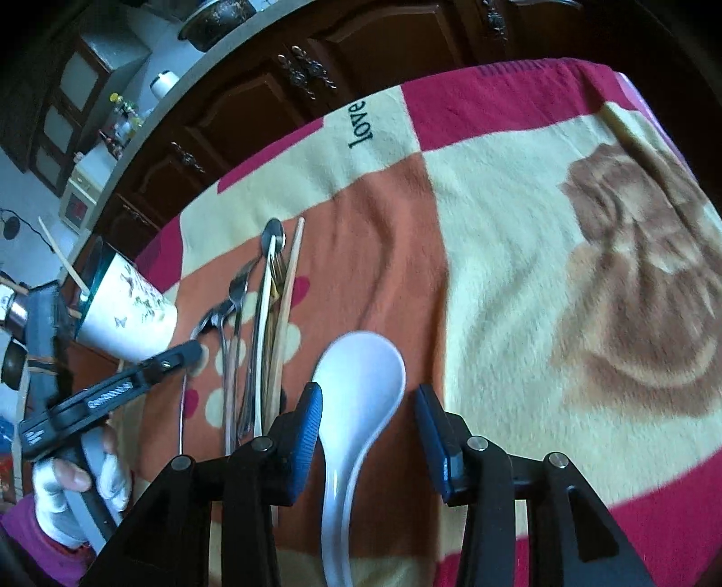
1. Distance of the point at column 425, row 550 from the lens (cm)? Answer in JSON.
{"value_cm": 8.7}
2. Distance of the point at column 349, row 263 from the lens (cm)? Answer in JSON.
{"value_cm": 18.6}
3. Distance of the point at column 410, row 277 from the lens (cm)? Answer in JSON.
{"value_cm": 15.8}
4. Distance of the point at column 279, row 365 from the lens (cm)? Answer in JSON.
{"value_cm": 17.0}
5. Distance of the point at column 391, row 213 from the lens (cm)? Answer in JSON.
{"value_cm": 18.6}
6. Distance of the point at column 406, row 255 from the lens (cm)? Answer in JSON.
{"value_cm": 16.6}
